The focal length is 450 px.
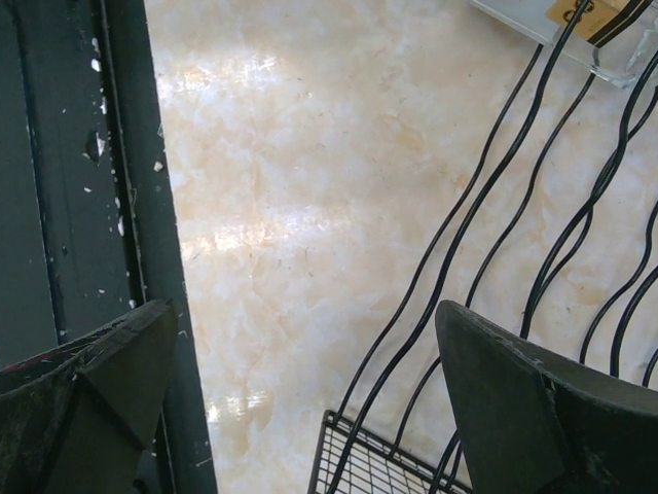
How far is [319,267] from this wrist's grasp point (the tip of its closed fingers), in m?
0.169

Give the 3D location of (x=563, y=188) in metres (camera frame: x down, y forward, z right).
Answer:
(-0.039, 0.307, 0.160)

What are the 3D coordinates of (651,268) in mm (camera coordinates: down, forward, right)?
(14, 300, 215)

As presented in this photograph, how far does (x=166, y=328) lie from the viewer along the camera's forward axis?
135 millimetres

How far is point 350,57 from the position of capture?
12.65 inches

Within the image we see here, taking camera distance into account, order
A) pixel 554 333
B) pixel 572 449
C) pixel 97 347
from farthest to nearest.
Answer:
pixel 554 333 → pixel 97 347 → pixel 572 449

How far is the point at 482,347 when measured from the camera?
10.9 cm

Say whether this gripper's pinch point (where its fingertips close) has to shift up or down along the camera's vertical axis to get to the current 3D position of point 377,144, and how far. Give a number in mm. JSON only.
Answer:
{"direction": "up", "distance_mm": 94}

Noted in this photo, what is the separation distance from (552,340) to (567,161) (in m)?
0.122

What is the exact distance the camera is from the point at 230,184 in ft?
1.064

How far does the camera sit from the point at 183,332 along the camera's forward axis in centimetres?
32.8

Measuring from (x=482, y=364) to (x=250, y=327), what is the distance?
0.233m

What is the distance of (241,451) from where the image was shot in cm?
31.6

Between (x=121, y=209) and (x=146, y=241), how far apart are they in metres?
0.030

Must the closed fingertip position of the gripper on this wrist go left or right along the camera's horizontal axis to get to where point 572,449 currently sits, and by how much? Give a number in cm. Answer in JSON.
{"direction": "right", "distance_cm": 4.8}

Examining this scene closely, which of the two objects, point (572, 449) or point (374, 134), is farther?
point (374, 134)

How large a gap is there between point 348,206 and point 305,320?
3.40 inches

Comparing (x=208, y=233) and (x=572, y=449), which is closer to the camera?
(x=572, y=449)

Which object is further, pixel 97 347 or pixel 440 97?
pixel 440 97

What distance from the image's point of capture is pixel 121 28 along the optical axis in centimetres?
34.0

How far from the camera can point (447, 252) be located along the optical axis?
0.310m

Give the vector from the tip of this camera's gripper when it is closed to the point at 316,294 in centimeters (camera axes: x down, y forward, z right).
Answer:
(1.2, 16.8, 0.0)

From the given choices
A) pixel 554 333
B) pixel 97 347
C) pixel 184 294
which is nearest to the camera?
pixel 97 347

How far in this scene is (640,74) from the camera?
0.281 meters

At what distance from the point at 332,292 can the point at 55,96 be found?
261mm

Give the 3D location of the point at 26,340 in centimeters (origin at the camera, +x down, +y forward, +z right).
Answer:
(7.0, 32.5, -22.9)

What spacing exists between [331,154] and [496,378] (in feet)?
0.792
